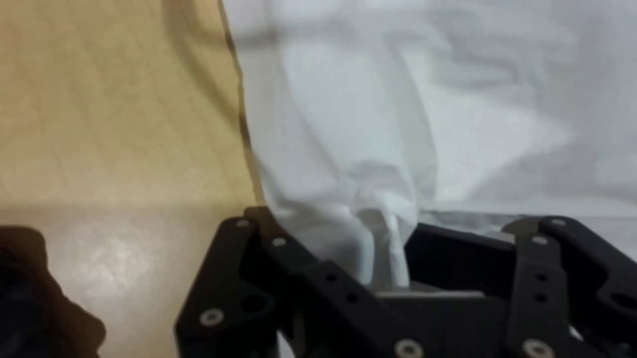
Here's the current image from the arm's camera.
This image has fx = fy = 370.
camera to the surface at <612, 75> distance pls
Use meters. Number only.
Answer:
0.136
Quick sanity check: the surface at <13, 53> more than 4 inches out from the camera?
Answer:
Yes
